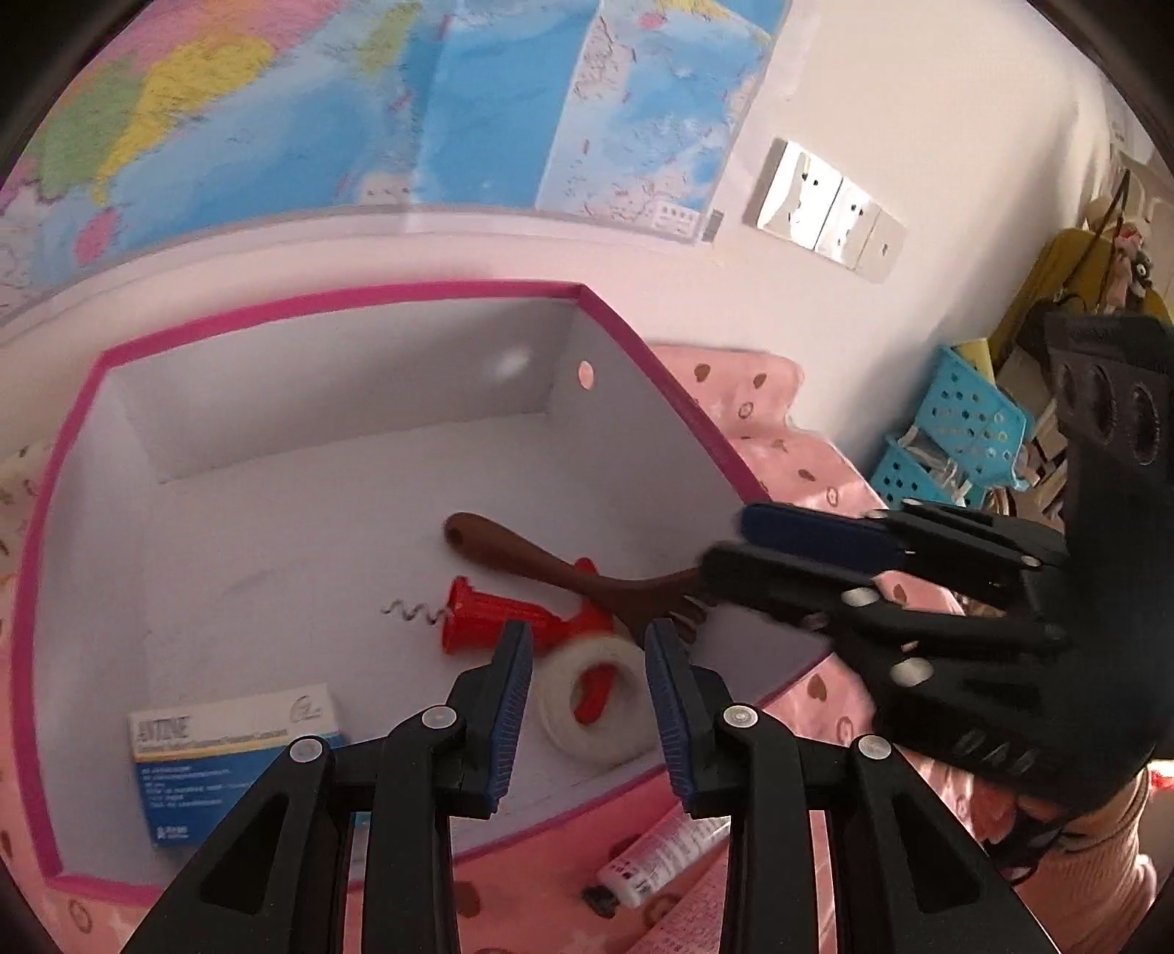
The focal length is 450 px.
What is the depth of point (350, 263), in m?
0.202
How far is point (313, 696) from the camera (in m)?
0.145
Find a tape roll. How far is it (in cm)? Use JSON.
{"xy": [588, 698], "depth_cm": 20.2}
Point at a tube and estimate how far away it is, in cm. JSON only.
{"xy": [661, 858], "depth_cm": 14.8}
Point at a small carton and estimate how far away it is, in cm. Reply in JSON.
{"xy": [234, 756], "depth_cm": 11.6}
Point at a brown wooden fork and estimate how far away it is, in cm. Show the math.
Pixel: (556, 572)
Edge pixels: (458, 555), (708, 615)
Size in pixels = √((708 − 458)² + (615 − 555)²) = 257 px
Real size ≈ 13.0 cm
Depth = focal length × real size / size in pixels = 450 × 13.0 / 257 = 22.8 cm
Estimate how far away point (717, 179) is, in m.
0.248
